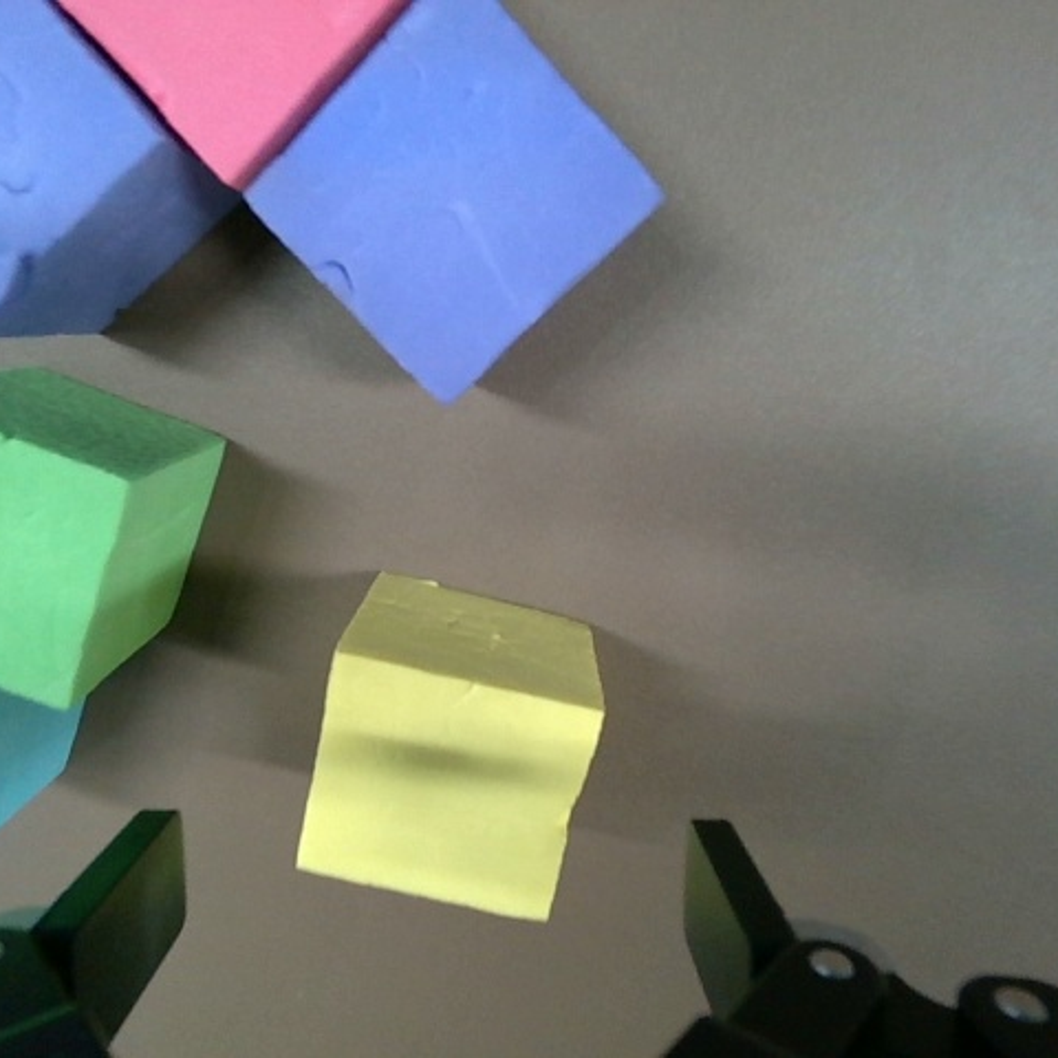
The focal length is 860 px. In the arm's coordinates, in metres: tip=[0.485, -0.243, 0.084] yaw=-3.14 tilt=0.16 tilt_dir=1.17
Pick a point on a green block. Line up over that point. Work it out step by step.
Green block: pixel (23, 532)
Where the gripper would land: (454, 772)
Offset right in the image ≈ -0.095 m
Offset up in the image ≈ 0.058 m
Image right, in the arm's axes = (cos(yaw), sin(yaw)) = (cos(-3.14), sin(-3.14)) = (-1.000, -0.002)
Image up, in the arm's axes = (-sin(yaw), cos(yaw)) = (0.002, -1.000)
Move = offset right × image right + offset up × image up = -0.095 × (-1.000, -0.002) + 0.058 × (0.002, -1.000) = (0.095, -0.058) m
Goal = tip + move = (0.485, -0.243) + (0.095, -0.058) = (0.580, -0.301) m
Distance to move = √(0.095² + (-0.058)²) = 0.111 m
Lined up before moving (within 0.02 m)? 0.111 ≥ 0.02, so no
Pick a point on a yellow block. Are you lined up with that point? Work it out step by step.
Yellow block: pixel (455, 748)
Where the gripper would land: (454, 772)
Offset right in the image ≈ 0.000 m
Offset up in the image ≈ 0.006 m
Image right, in the arm's axes = (cos(yaw), sin(yaw)) = (cos(-3.14), sin(-3.14)) = (-1.000, -0.002)
Image up, in the arm's axes = (-sin(yaw), cos(yaw)) = (0.002, -1.000)
Move = offset right × image right + offset up × image up = 0.000 × (-1.000, -0.002) + 0.006 × (0.002, -1.000) = (0.000, -0.006) m
Goal = tip + move = (0.485, -0.243) + (0.000, -0.006) = (0.485, -0.249) m
Distance to move = √(0.000² + (-0.006)²) = 0.006 m
Lined up (within 0.02 m)? 0.006 < 0.02, so yes
